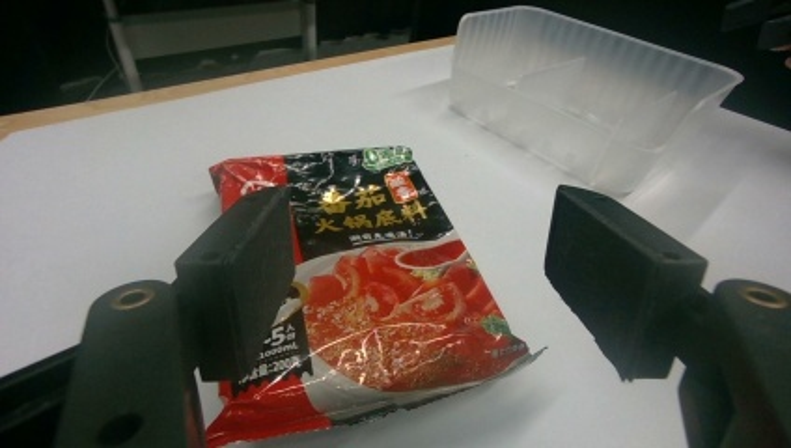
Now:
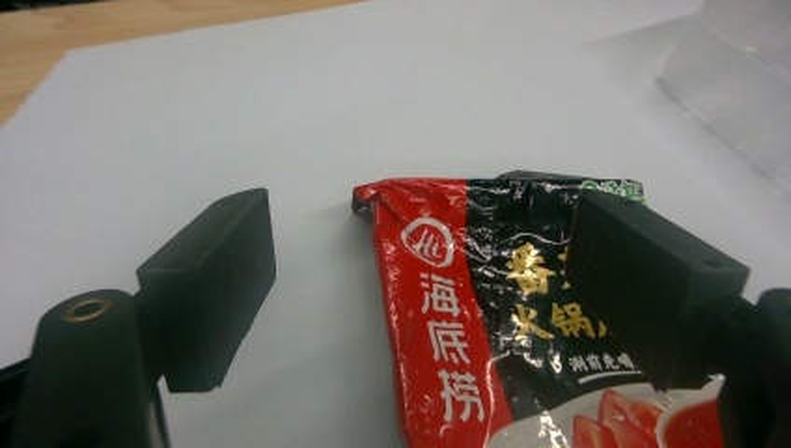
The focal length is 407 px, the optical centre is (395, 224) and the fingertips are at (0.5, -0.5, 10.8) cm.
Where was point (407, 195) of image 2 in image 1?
[243, 167]
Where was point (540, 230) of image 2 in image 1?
[340, 181]
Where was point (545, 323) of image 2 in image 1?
[338, 224]
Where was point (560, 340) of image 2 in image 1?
[346, 230]
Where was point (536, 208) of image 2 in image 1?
[335, 168]
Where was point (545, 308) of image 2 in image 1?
[340, 219]
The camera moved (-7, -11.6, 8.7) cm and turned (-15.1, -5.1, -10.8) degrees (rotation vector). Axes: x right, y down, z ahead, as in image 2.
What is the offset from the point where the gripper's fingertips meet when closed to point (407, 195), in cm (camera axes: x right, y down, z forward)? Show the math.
In image 1: (243, 167)
Lens distortion: small
Without the rotation = (243, 167) rotated by (15.1, 5.1, 10.8) degrees = (297, 28)
Parallax in y = 28 - 195 = -167 px
Pixels from centre = 28 - 224 = -196 px
Depth = (focal length * move down - pixels from centre * move ahead) / parallax = (407 * (-11.6) - (-196) * 8.7) / (-167) = (-4721.2 - (-1705.2)) / (-167) = -3016 / (-167) = 18.1 cm
Right of the camera = (x - centre x) * depth / focal length = (407 - 395) * 18.1 / 407 = 0.5 cm
Down from the camera = (y - centre y) * depth / focal length = (195 - 224) * 18.1 / 407 = -1.3 cm
Offset = (right, down, depth) - fingertips = (0.5, -1.3, 18.1) - (0.5, -0.5, 10.8) = (0.0, -0.8, 7.3) cm
Between the fingers? no
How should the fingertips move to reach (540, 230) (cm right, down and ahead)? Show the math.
In image 1: (340, 181)
Lens distortion: small
Without the rotation = (340, 181) rotated by (15.1, 5.1, 10.8) degrees = (394, 61)
Parallax in y = 61 - 230 = -169 px
Pixels from centre = 61 - 224 = -163 px
Depth = (focal length * move down - pixels from centre * move ahead) / parallax = (407 * (-11.6) - (-163) * 8.7) / (-169) = (-4721.2 - (-1418.1)) / (-169) = -3303.1 / (-169) = 19.5 cm
Right of the camera = (x - centre x) * depth / focal length = (540 - 395) * 19.5 / 407 = 6.9 cm
Down from the camera = (y - centre y) * depth / focal length = (230 - 224) * 19.5 / 407 = 0.3 cm
Offset = (right, down, depth) - fingertips = (6.9, 0.3, 19.5) - (0.5, -0.5, 10.8) = (6.4, 0.8, 8.7) cm
Between the fingers? no
